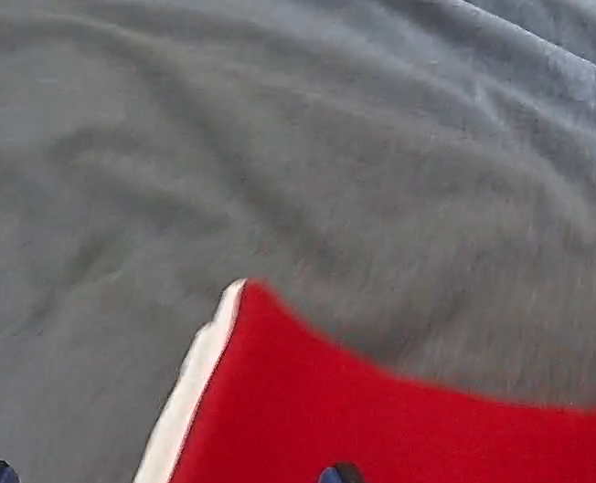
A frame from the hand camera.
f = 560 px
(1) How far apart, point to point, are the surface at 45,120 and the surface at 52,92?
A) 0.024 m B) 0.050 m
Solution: A)
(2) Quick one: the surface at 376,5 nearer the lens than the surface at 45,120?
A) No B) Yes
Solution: A)
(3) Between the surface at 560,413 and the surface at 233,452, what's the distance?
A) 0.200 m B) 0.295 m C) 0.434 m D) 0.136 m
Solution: D)
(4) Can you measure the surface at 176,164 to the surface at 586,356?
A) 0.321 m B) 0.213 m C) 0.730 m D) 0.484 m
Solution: B)
